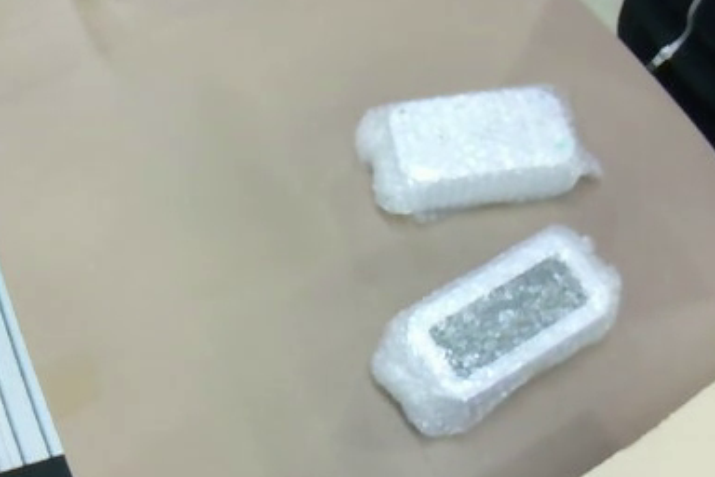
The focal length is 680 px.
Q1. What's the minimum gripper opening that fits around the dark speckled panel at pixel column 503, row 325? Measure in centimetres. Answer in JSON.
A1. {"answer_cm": 3.9}

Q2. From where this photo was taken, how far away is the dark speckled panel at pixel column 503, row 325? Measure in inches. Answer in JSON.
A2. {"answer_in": 16.6}

